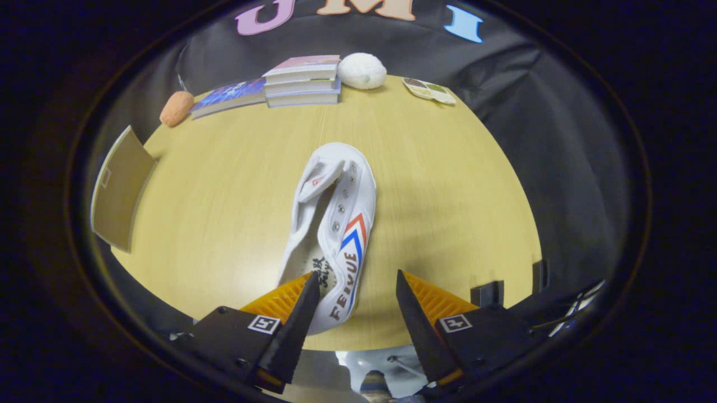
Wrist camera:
Which one is deeper in the image, the point at (464, 129) or the pale wood table located at (437, 184)? Looks like the point at (464, 129).
Straight-line distance, the pale wood table located at (437, 184) to the point at (422, 198)? Somewhere around 4.7 cm.
which one is more distant the point at (259, 113) or the point at (422, 198) I'd go with the point at (259, 113).
What's the depth of the point at (221, 267) in this frame? 19.1 cm.
How far into the scene is the point at (332, 118), counting from the camera? Depth: 33.3 cm.
Compute the depth of the point at (496, 204) in camera coordinates. Somewhere near 30.0 cm.
